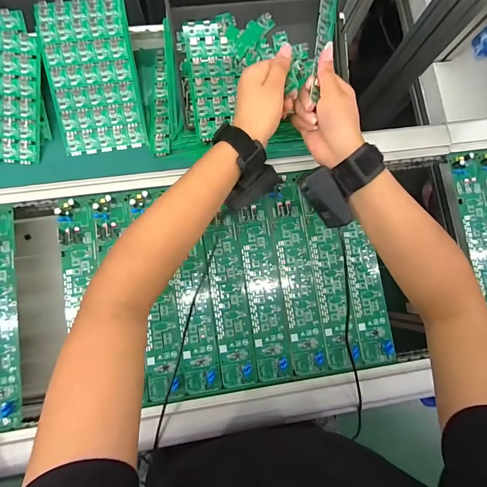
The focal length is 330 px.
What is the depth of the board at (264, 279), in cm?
45.0
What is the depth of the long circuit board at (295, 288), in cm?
45.1
